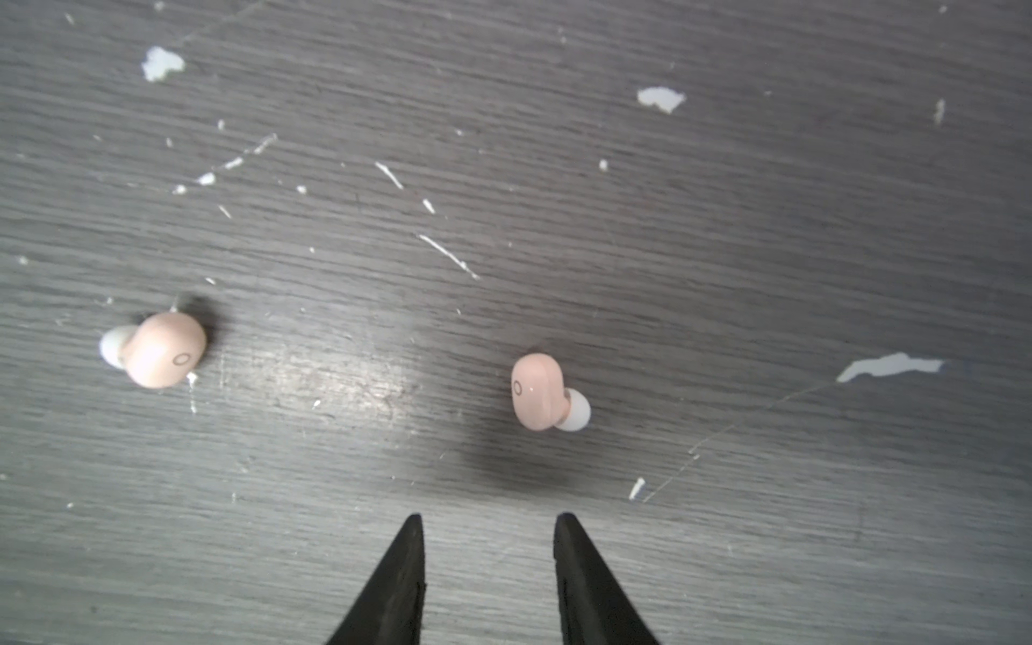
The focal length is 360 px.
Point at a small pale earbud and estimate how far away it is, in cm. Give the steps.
Pixel: (546, 404)
Edge pixels: (516, 363), (569, 430)
Span in pixels = √((569 − 516)² + (430 − 363)²) = 85 px
Actual span ≈ 2.5 cm
Depth = focal length × actual span / span in pixels = 360 × 2.5 / 85 = 10.6 cm
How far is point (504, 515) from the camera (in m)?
0.127
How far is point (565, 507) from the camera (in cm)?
12.7
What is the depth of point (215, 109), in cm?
10.0
